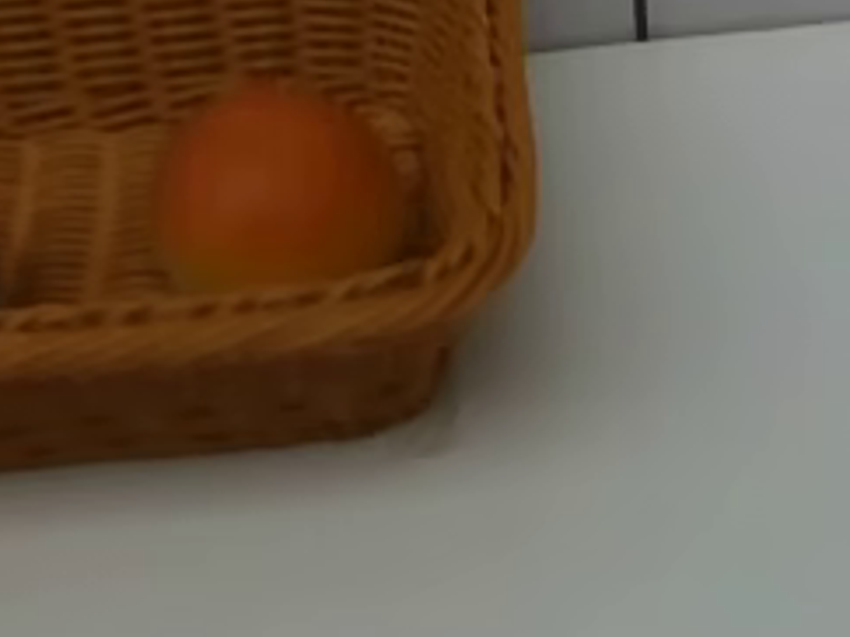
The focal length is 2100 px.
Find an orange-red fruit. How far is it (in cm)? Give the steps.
Location: (285, 194)
Endpoints: (162, 196), (395, 169)
Apparent size = sqrt((395 - 162)**2 + (196 - 169)**2) = 235 px
Real size ~ 6.2 cm
Depth = focal length * real size / apparent size = 2100 * 6.2 / 235 = 55.4 cm
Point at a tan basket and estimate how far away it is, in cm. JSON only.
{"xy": [26, 54], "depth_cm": 62.9}
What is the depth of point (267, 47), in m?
0.636
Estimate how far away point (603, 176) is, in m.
0.631
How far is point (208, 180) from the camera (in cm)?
54.5
